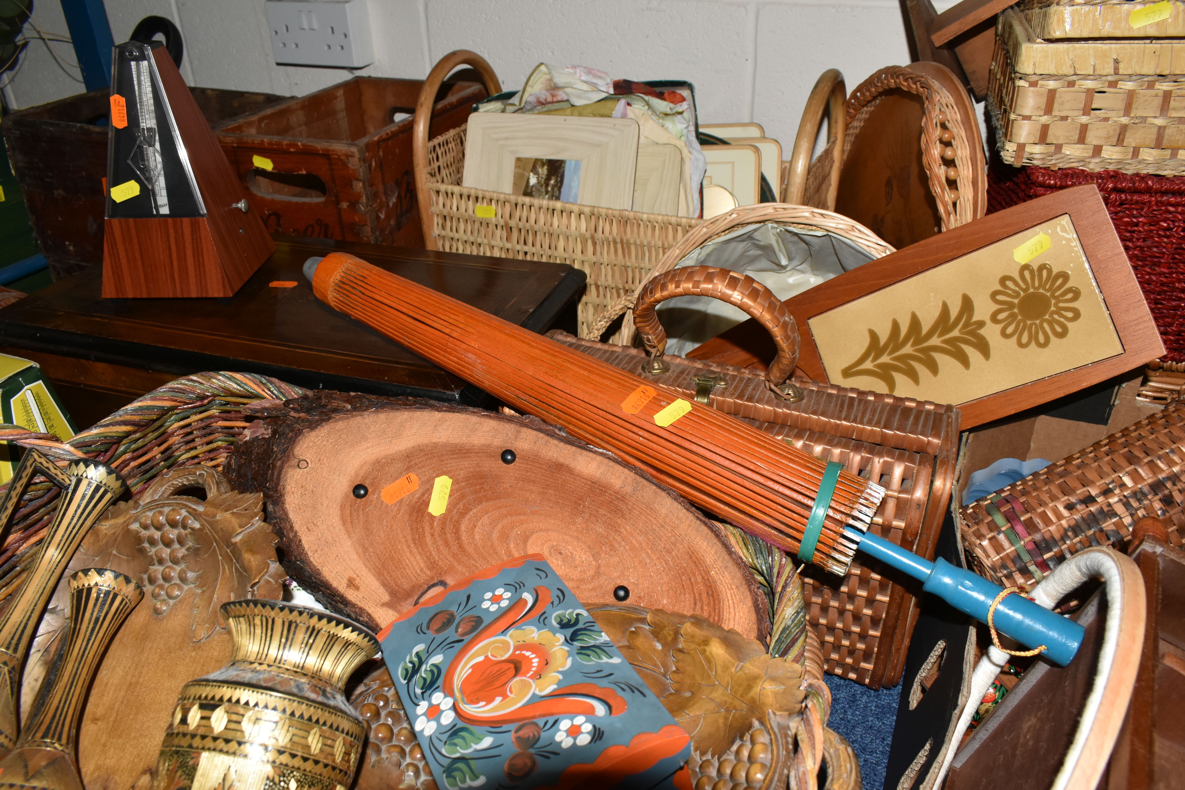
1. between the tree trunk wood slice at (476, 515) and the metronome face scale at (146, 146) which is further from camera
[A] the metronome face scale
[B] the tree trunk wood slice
[A] the metronome face scale
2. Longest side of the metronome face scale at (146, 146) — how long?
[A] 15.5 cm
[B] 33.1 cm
[A] 15.5 cm
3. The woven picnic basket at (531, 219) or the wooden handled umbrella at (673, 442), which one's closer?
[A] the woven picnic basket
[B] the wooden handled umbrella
[B] the wooden handled umbrella
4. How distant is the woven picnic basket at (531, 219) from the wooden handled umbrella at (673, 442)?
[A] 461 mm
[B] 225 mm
[A] 461 mm
